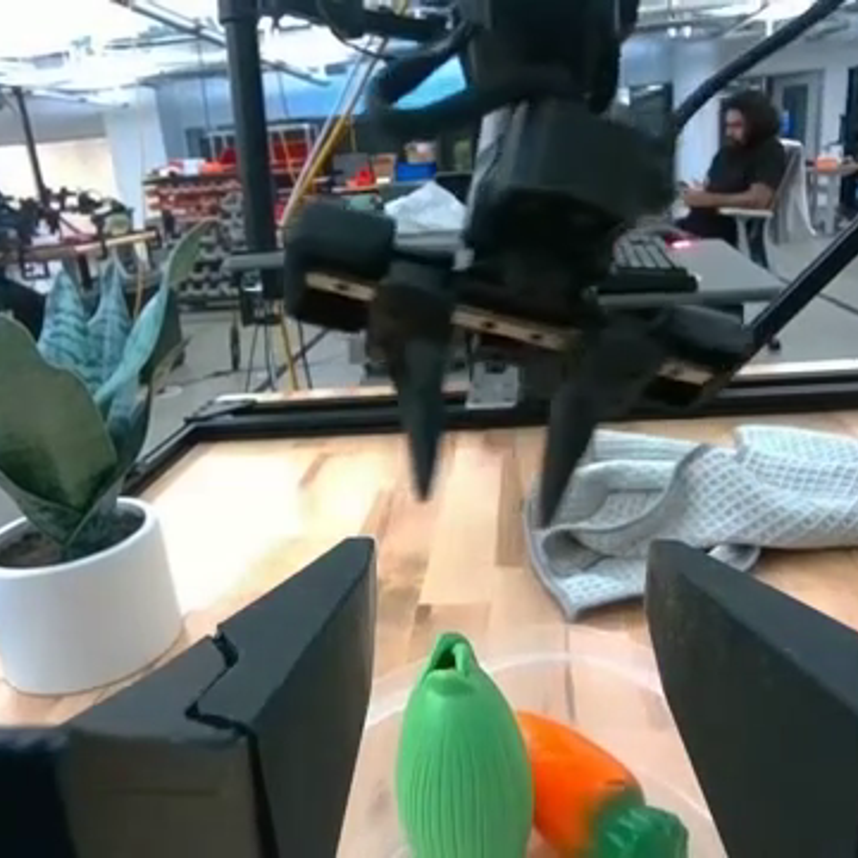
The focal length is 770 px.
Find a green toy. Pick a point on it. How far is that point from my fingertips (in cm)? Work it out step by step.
Where the fingertips would meet: pixel (514, 571), depth: about 11.0 cm
Green toy: pixel (465, 773), depth: about 24.0 cm
Forward = object depth - fingertip depth = 24.0 - 11.0 = 13.0 cm
Right of the fingertips: about -0.3 cm
Down from the fingertips: about 8.6 cm
Straight-line distance = sqrt(forward^2 + right^2 + down^2) = sqrt(13.0^2 + (-0.3)^2 + 8.6^2) = 15.6 cm
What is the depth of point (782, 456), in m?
0.603
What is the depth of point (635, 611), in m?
0.485
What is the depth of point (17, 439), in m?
0.385
